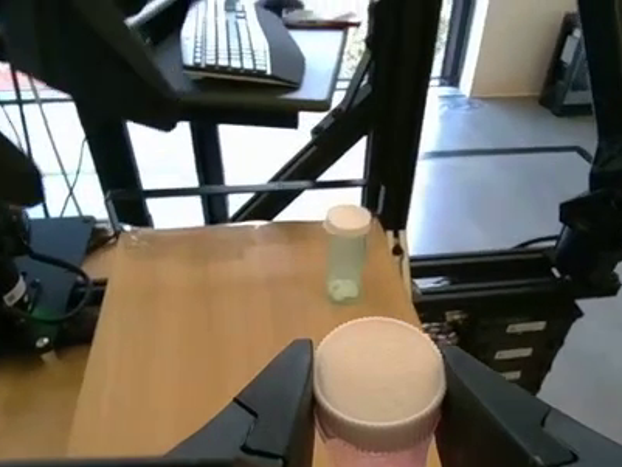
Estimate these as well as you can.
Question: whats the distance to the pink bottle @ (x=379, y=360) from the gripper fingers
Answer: Around 0.007 m to the pink bottle @ (x=379, y=360).

